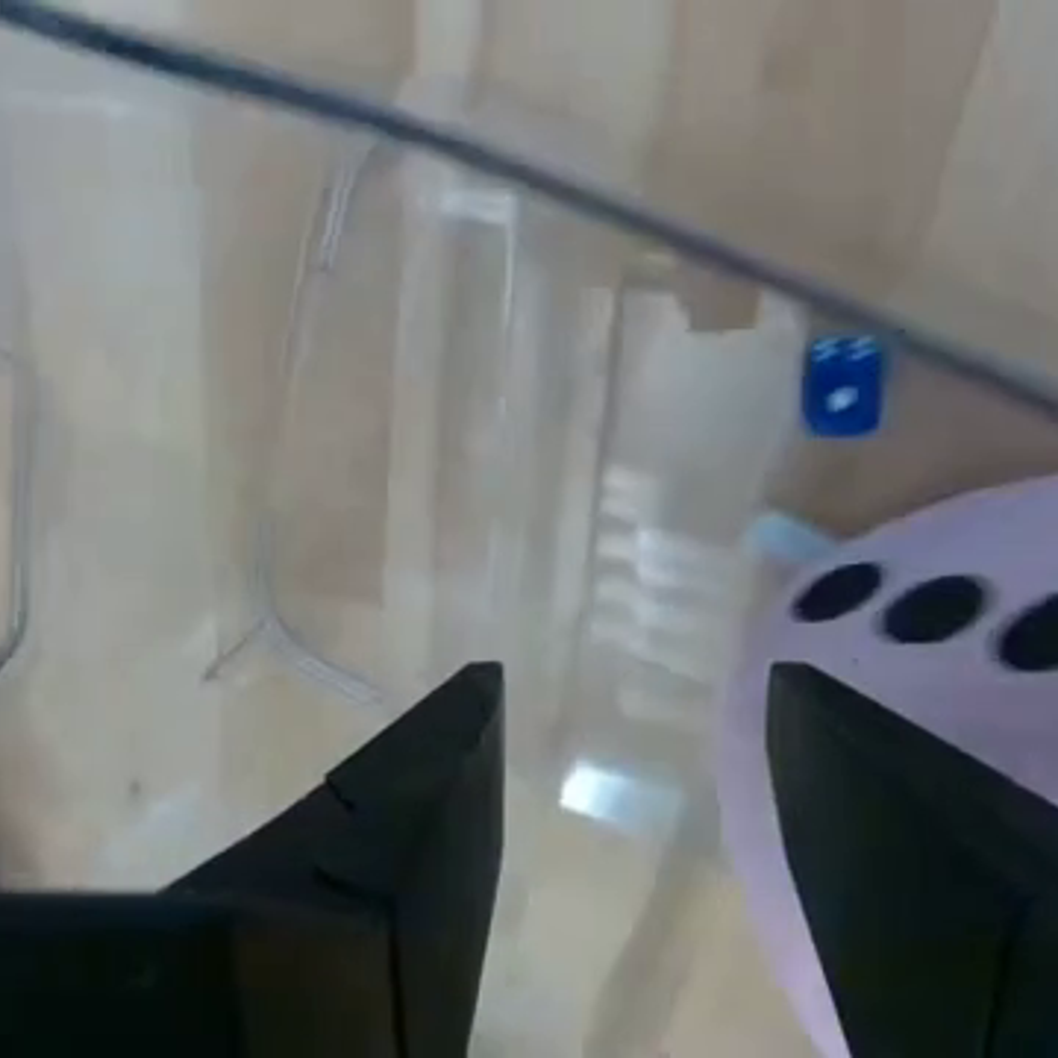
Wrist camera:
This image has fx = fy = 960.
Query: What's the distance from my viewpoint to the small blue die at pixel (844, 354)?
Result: 16.7 cm
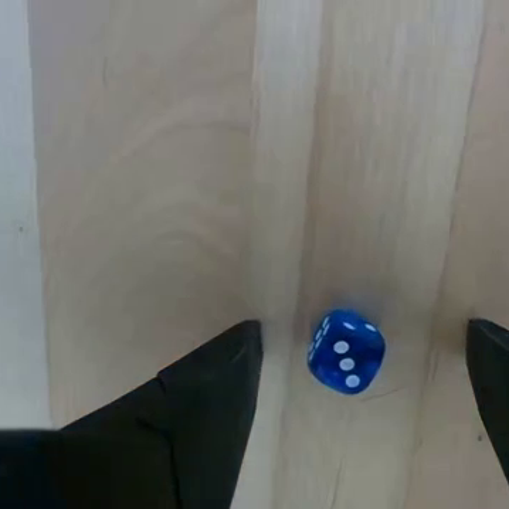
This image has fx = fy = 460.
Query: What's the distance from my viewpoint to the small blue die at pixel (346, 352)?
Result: 10.2 cm
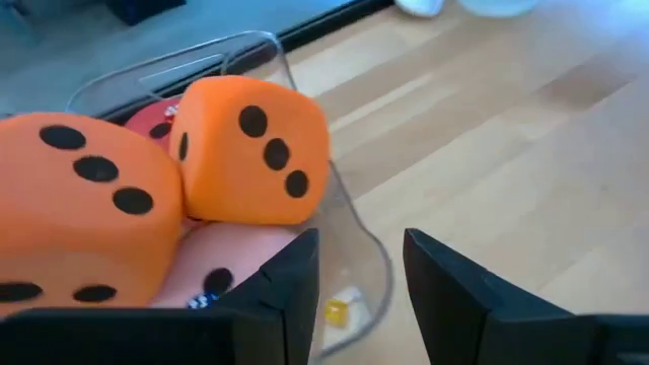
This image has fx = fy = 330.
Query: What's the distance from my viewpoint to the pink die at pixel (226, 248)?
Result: 17.7 cm
